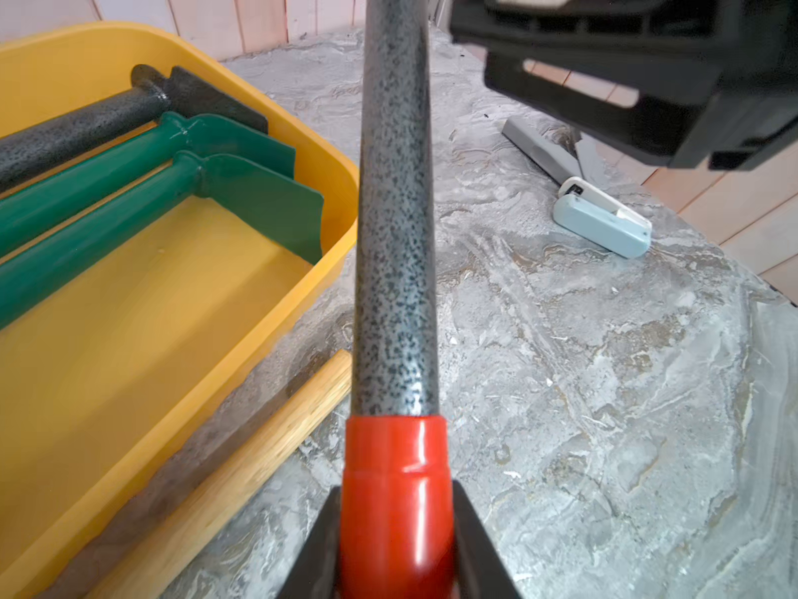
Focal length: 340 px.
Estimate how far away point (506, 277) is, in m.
0.31
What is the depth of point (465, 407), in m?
0.25
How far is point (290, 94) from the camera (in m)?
0.36
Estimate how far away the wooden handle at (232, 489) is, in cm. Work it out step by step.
Actual span ~ 2.3 cm
Edges: (214, 472), (246, 502)
Span in the image = sqrt((246 - 214)**2 + (502 - 472)**2) = 44 px
Depth = focal length * actual span / span in the image = 340 * 2.3 / 44 = 17.8 cm
